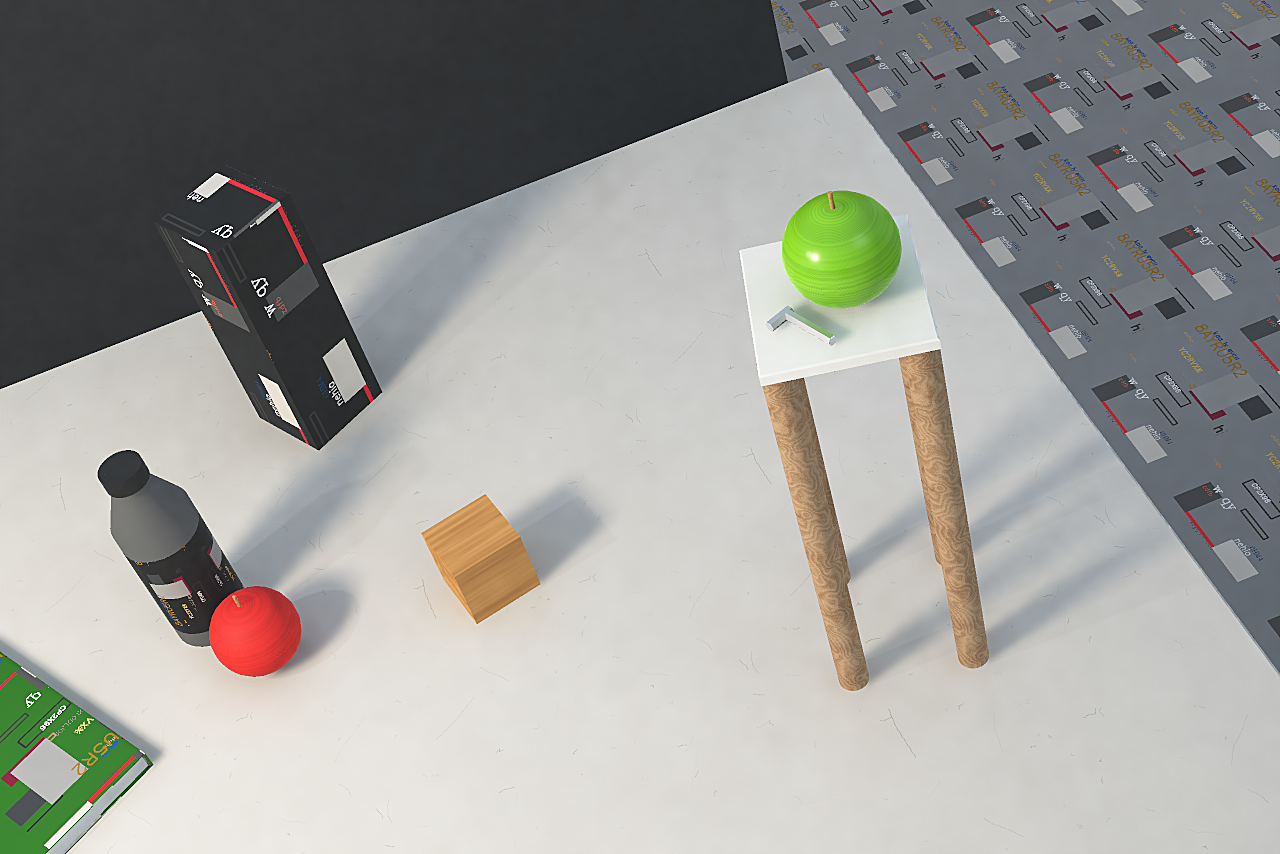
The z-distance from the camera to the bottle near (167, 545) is 4.0 ft.
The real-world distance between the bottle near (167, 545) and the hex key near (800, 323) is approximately 1.6 ft.
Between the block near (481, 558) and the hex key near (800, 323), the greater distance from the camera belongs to the block.
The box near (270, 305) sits 4.3 ft from the camera.
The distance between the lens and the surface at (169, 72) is 5.3 ft.
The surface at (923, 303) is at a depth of 3.1 ft.
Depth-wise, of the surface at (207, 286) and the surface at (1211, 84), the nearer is the surface at (207, 286).
